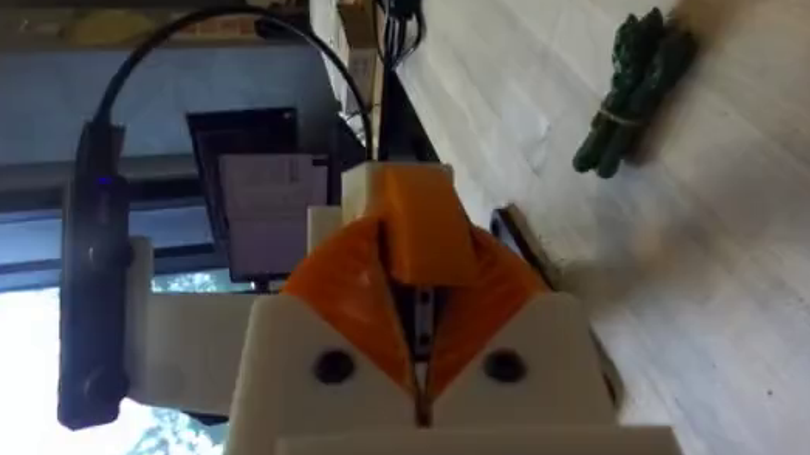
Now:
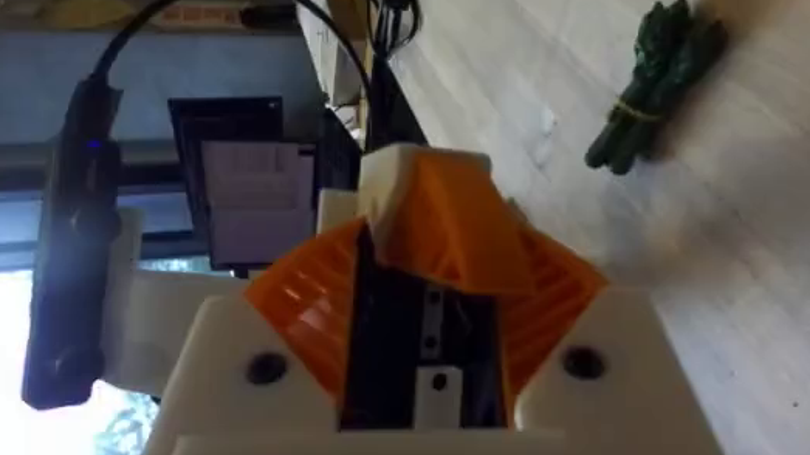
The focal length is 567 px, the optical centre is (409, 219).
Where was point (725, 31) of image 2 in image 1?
[695, 40]
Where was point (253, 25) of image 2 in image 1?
[267, 35]
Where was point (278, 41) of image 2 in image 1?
[291, 50]
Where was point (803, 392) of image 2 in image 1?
[775, 381]
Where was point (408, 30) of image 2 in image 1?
[412, 39]
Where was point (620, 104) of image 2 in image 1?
[602, 111]
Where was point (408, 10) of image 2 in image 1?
[412, 20]
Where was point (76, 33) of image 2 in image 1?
[97, 51]
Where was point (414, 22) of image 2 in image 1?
[418, 31]
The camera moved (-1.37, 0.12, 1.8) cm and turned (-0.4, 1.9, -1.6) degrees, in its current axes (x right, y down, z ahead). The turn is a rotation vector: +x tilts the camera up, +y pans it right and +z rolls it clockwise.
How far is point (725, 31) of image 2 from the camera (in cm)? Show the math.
Match in image 1: (695, 40)
Lens distortion: small
Without the rotation = (695, 40) rotated by (0.4, -1.9, 1.6) degrees = (677, 46)
Shift in x = 677 - 725 = -48 px
Pixels from centre = 677 - 409 = 268 px
Depth = (focal length * move right - pixels from centre * move ahead) / shift = (567 * (-1.37) - 268 * 1.8) / (-48) = (-776.79 - 482.4) / (-48) = -1259.19 / (-48) = 26.2 cm
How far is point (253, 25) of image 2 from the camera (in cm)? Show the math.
Match in image 1: (267, 35)
Lens distortion: small
Without the rotation = (267, 35) rotated by (0.4, -1.9, 1.6) degrees = (252, 25)
Shift in x = 252 - 253 = -1 px, too small to triangulate
Estimated depth: about 289.7 cm
